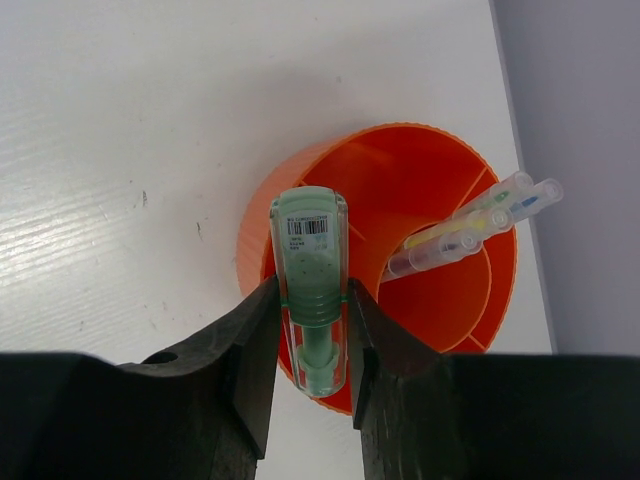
What's the distance from my viewpoint to point (84,116) in millimetres? 214 mm.
Quick sanity check: point (522,168) more than 200 mm out from the camera? Yes.
Can you see an orange cup? Yes.
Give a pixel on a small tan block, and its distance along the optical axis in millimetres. Not visible.
What's the z-distance of the green marker near (310,260) from the camera in millimetres? 135 mm.
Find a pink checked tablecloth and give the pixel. No pink checked tablecloth in this image.
